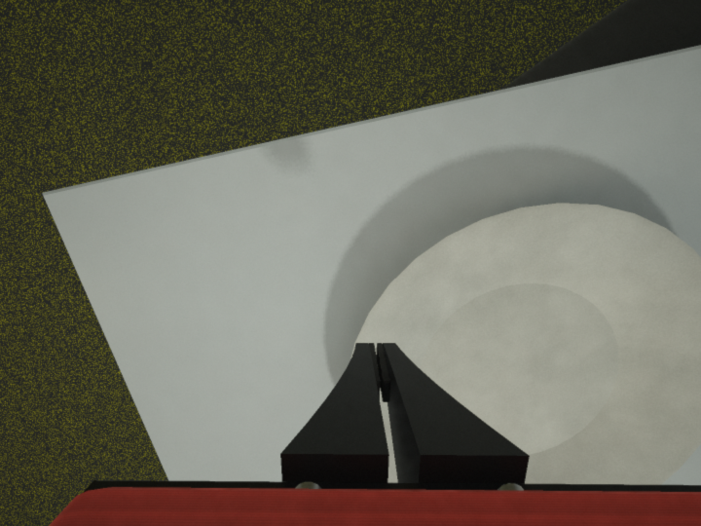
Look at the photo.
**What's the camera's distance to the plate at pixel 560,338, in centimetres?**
The plate at pixel 560,338 sits about 17.7 centimetres away.

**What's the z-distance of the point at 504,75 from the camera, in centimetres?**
It's roughly 89.8 centimetres from the lens.

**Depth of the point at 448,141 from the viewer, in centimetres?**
Looks like 15.5 centimetres.

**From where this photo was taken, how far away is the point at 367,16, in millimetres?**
I'd say 864 millimetres.

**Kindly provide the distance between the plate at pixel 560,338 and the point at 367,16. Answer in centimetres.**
Estimated: 104.6 centimetres.

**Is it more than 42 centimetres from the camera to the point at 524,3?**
Yes.

